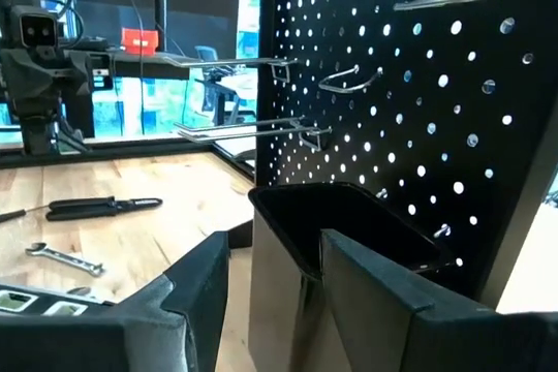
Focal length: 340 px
**On which side of the silver wrench at [39, 249], left or right as the camera sees it, should a brace go so it doesn't tip when the gripper pulls it sideways? Format: JSON**
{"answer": "right"}

**If the image centre were the origin and the x-axis pointed right, would the silver wrench at [39, 249]'s x value be negative or positive? Format: JSON**
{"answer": "negative"}

